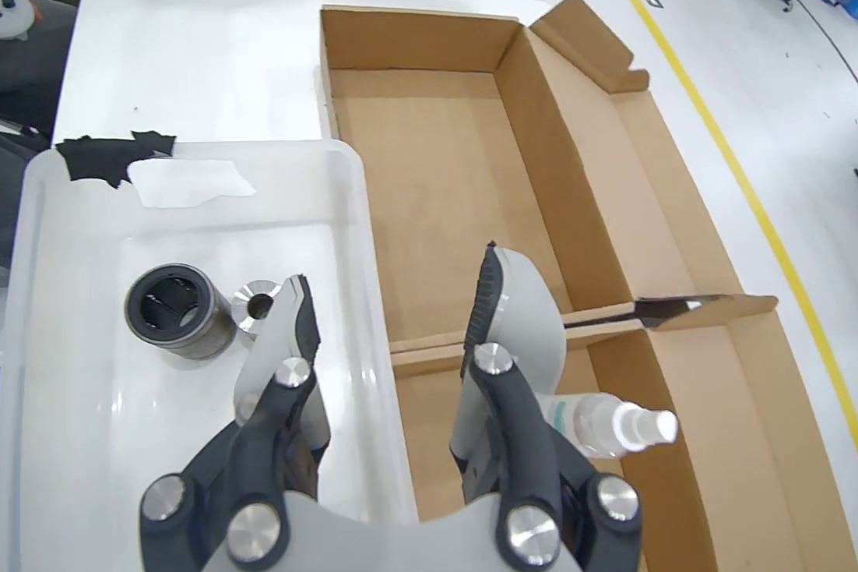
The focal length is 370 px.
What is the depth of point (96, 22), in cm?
36.2
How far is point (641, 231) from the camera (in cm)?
35.4
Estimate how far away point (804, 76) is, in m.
2.126
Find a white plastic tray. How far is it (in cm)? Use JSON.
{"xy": [99, 411], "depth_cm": 25.4}
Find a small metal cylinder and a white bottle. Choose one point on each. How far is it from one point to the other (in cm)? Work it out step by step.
Small metal cylinder: at (175, 308), depth ~ 26.8 cm
White bottle: at (604, 425), depth ~ 21.0 cm
Offset across the image ~ 28.9 cm
Depth offset = 26.8 - 21.0 = 5.8 cm
Total distance = sqrt(offset across the image**2 + depth offset**2) = sqrt(28.9**2 + 5.8**2) = 29.5 cm
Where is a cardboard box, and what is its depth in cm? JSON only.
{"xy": [528, 139], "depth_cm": 39.9}
